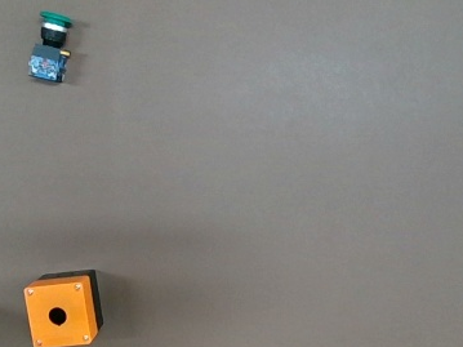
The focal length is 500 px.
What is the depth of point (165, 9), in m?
0.602
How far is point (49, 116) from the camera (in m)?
0.624
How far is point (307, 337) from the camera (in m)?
0.654
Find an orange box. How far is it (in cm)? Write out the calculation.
Position in the image: (63, 306)
Edges: (60, 274), (67, 346)
Apparent size = √((67 − 60)² + (346 − 274)²) = 72 px
Actual size ≈ 8.7 cm
Depth = focal length × actual size / apparent size = 500 × 8.7 / 72 = 60.4 cm
